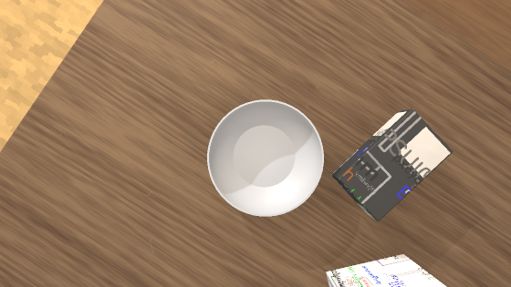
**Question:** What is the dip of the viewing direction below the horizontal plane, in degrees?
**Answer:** 88

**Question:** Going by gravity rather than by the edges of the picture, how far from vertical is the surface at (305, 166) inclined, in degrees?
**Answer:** 53

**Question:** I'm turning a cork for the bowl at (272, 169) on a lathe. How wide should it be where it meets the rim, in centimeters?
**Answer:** 8.7

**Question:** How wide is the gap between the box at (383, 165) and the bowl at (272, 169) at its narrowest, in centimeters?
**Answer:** 1.2

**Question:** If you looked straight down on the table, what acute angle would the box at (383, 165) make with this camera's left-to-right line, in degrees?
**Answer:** 42

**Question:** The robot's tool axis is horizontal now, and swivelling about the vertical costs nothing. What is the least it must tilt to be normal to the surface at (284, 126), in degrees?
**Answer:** 60

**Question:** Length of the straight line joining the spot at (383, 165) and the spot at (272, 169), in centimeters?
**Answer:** 8.7

